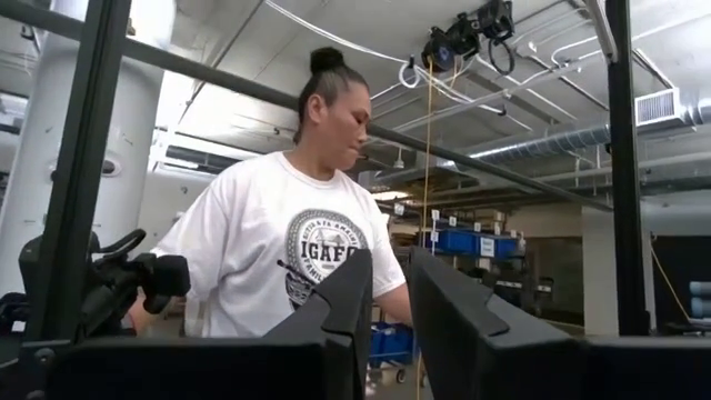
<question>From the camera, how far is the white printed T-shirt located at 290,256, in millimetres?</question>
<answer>around 680 millimetres</answer>
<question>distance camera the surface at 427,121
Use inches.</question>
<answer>around 168.3 inches</answer>
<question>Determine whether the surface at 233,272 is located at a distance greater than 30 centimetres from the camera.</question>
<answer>yes</answer>
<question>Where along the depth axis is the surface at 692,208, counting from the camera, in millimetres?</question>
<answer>around 4283 millimetres</answer>
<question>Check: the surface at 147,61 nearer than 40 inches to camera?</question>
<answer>no</answer>
